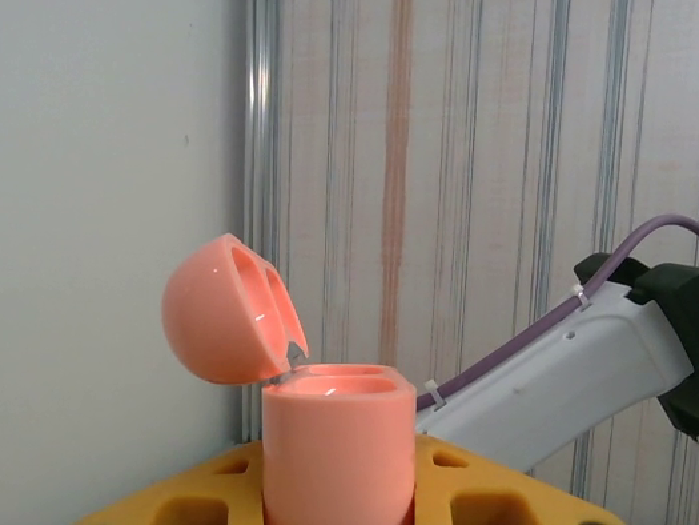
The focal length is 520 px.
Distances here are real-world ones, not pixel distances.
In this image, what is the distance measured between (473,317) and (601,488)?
0.29m

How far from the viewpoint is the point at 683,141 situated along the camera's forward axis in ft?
2.17

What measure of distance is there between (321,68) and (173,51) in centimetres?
23.7

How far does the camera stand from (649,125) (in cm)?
67.5

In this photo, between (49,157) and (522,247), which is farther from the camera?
(522,247)

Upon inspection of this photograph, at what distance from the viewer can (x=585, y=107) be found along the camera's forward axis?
0.71 metres

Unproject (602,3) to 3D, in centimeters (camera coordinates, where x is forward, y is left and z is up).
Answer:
(69.1, -33.1, 33.9)

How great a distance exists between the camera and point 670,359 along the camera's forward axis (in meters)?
0.27

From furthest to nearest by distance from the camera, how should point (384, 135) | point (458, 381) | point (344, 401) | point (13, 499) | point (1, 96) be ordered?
point (384, 135), point (13, 499), point (1, 96), point (458, 381), point (344, 401)

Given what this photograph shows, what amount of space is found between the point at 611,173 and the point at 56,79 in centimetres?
72.3

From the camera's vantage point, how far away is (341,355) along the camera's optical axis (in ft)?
2.91

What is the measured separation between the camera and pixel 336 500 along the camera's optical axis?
0.06 meters

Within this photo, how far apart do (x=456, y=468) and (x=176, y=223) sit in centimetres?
82.4

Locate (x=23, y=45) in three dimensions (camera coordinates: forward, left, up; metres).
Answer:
(0.595, 0.382, 0.253)

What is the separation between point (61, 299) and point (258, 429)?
1.459ft

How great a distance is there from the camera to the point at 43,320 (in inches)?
25.43

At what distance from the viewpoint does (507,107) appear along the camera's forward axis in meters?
0.75

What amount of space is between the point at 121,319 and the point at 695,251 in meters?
0.78

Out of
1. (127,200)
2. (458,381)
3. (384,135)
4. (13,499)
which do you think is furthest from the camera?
(384,135)

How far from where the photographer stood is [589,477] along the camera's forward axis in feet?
2.37

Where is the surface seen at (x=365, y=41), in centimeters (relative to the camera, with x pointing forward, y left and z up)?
(83.6, -2.5, 35.2)

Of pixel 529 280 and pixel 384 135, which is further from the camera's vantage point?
pixel 384 135

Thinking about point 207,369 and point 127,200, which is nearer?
point 207,369
